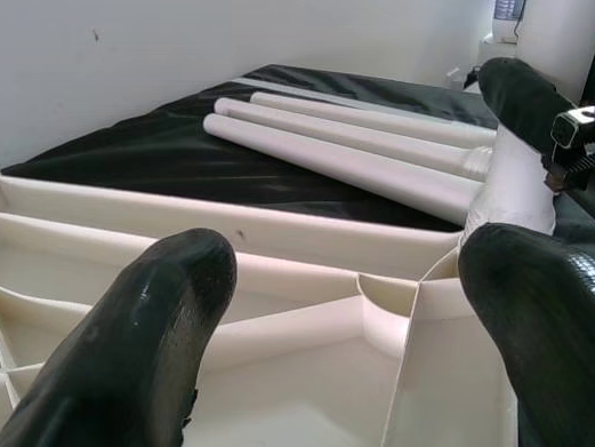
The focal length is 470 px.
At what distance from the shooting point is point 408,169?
1.236 feet

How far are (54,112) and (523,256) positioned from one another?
1.927 feet

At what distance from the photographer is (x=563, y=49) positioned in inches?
8.10

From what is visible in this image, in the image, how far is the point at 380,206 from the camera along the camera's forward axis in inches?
15.01

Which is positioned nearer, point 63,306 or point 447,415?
point 447,415

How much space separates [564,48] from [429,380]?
6.52 inches

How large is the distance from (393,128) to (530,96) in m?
0.25

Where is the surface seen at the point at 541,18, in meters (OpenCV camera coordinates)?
(0.112, -0.093, 0.208)

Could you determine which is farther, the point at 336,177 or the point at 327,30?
the point at 327,30

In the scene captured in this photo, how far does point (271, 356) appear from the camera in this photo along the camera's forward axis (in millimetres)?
240

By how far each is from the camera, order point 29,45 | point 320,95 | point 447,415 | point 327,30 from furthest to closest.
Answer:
point 327,30, point 320,95, point 29,45, point 447,415

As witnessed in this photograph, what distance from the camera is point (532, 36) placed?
21.3cm

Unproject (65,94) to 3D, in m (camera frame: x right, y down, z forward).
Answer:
(-0.275, -0.153, 0.553)

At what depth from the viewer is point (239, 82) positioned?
2.316 ft

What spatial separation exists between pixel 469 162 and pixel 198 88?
462 millimetres

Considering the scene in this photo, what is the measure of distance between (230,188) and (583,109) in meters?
0.30

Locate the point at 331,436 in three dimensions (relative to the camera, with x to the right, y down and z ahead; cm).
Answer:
(1.5, 9.4, 20.2)

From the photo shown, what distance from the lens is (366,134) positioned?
1.444ft

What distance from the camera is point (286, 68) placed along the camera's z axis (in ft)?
2.47

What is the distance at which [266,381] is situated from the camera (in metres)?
0.23

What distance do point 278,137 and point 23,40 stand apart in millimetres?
300

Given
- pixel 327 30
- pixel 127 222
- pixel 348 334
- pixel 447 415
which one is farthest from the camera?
pixel 327 30

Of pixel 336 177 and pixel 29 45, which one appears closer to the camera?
pixel 336 177
